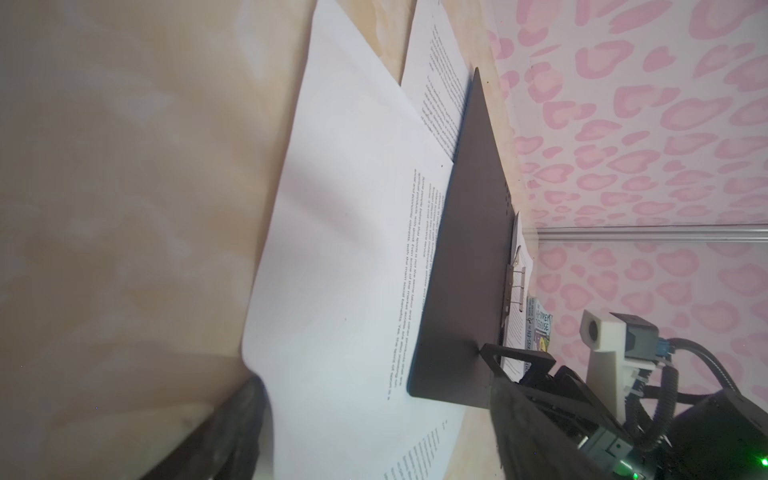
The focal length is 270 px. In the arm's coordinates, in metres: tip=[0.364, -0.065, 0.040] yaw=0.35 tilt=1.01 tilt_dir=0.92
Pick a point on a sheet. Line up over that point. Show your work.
Sheet: at (340, 285)
Where the gripper would land: (306, 368)
Gap right in the image: about 0.020 m
Gap up in the image: about 0.030 m
Image right, in the arm's axes = (cos(yaw), sin(yaw)) = (cos(0.35), sin(0.35)) = (0.939, 0.343)
Image up, in the arm's axes = (-sin(yaw), cos(yaw)) = (-0.343, 0.939)
Move = gap right * image right + gap up * image up = 0.020 * (0.939, 0.343) + 0.030 * (-0.343, 0.939) = (0.008, 0.035) m
New position = tip + move = (0.364, -0.065) + (0.008, 0.035) = (0.372, -0.030) m
Length of the move = sqrt(0.008^2 + 0.035^2) = 0.036 m
Lined up to begin with (within 0.02 m)? 0.036 >= 0.02, so no
